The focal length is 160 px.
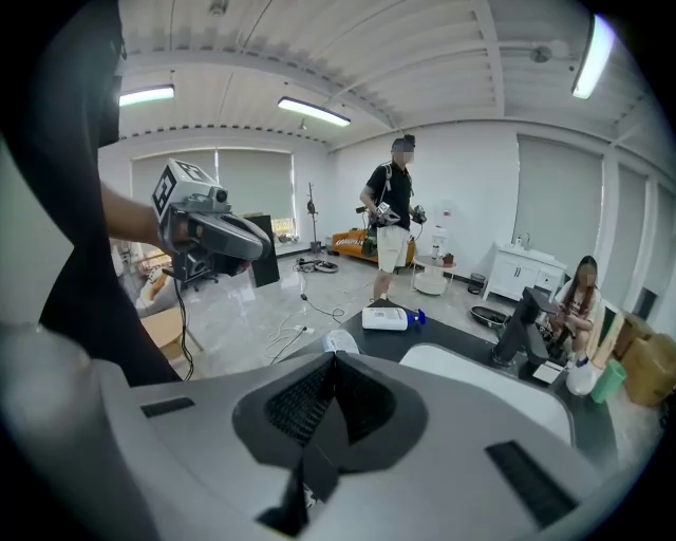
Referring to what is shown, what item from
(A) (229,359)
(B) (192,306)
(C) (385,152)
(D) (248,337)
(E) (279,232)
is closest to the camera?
(A) (229,359)

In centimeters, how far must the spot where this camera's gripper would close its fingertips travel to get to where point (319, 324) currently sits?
149.4

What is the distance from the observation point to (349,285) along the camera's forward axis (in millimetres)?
2312

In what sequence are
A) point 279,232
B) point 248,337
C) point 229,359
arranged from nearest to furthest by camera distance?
1. point 229,359
2. point 248,337
3. point 279,232

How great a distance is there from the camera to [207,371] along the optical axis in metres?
0.927

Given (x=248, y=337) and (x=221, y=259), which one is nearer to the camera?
(x=221, y=259)

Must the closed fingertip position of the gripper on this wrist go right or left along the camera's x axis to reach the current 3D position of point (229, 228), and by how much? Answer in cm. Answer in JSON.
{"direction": "left", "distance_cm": 11.6}

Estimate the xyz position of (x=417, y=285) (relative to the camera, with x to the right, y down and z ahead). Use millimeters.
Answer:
(1160, 178, 2159)

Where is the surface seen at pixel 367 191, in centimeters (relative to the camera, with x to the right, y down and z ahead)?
(24.7, -68.1, 123.3)

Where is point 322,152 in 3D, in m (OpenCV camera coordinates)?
(-0.378, -3.115, 3.531)

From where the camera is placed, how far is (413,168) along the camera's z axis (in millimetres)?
2407

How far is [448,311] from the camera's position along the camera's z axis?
5.478 feet

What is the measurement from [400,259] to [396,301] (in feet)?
2.285

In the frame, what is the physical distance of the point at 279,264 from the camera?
10.500 feet

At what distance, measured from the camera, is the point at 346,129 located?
2768 millimetres

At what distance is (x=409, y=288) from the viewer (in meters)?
2.228

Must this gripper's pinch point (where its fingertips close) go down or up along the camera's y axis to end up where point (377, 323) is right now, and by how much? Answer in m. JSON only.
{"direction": "down", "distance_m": 0.074}

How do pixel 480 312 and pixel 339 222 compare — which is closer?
pixel 480 312

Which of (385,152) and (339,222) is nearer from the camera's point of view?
(385,152)

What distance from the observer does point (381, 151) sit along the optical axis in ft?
9.000

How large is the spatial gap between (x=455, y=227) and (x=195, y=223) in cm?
299.3

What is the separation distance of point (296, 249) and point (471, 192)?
144.09 inches

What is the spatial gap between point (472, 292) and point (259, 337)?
2854 millimetres

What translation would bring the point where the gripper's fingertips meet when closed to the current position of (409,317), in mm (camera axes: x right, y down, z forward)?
(201, 66, 295)

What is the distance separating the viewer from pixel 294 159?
319.1 cm

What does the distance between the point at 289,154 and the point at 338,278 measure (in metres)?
3.155

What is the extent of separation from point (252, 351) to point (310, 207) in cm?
307.5
